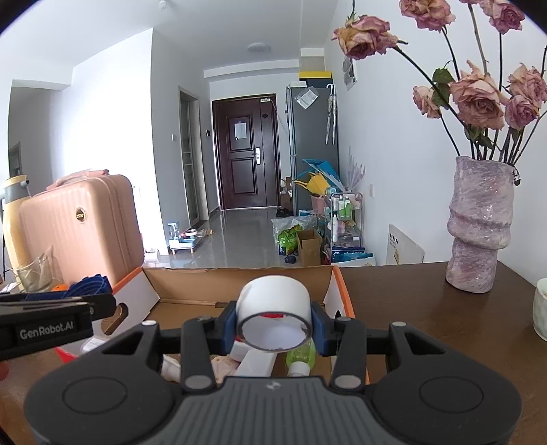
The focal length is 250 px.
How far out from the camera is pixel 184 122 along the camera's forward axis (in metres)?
3.308

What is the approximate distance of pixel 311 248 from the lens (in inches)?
85.87

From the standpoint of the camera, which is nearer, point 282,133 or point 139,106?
point 139,106

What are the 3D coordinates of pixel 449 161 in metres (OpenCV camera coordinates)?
(0.622, -0.306, 0.713)

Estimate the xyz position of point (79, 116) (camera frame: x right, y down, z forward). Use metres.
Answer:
(-2.441, -1.638, 2.164)

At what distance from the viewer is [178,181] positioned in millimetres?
3073

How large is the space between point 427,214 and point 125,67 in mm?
3195

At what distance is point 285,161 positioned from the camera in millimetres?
4429

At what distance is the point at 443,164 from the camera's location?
0.757 meters

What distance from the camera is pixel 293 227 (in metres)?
2.594

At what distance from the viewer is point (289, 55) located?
3276 millimetres

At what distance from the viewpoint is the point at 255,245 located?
2.948 m

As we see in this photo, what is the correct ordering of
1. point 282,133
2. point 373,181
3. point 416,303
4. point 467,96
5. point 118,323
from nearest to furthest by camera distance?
point 467,96 → point 118,323 → point 416,303 → point 373,181 → point 282,133

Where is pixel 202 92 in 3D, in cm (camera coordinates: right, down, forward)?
(-124.5, -268.3, 371.1)

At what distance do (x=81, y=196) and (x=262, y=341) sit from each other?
1.403ft

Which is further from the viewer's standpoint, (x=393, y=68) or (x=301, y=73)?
(x=301, y=73)

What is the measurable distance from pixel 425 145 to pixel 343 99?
1.625m

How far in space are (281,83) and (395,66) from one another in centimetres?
355.9

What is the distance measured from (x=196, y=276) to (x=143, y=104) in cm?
268.9

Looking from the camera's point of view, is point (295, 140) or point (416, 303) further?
point (295, 140)

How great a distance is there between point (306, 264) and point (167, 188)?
6.024ft

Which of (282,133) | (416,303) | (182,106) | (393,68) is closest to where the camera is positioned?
(416,303)

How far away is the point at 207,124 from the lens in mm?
3979
